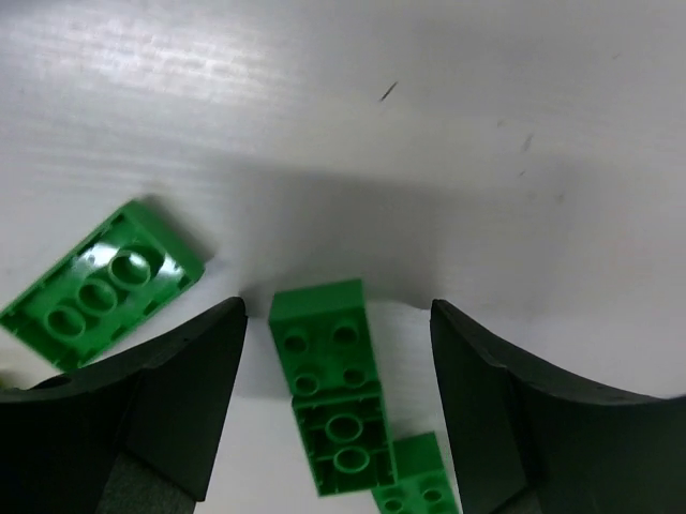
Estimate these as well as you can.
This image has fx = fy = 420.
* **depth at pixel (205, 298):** 0.148 metres
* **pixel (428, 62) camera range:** 0.121 metres
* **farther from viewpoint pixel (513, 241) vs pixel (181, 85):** Pixel (513, 241)
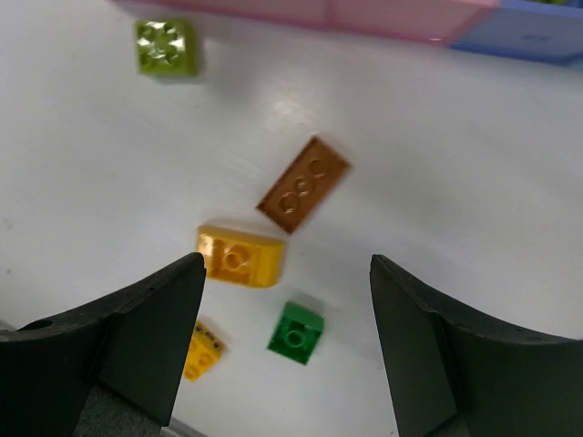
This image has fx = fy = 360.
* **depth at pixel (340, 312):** 0.268 metres
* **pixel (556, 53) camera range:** 0.200 metres
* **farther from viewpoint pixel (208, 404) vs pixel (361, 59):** Pixel (208, 404)
